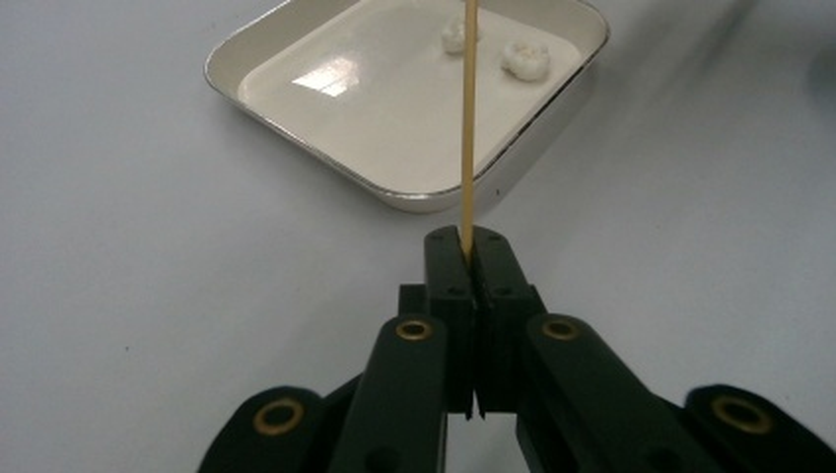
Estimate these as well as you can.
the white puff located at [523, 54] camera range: 195 mm
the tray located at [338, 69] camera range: 215 mm
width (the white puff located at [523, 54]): 22 mm
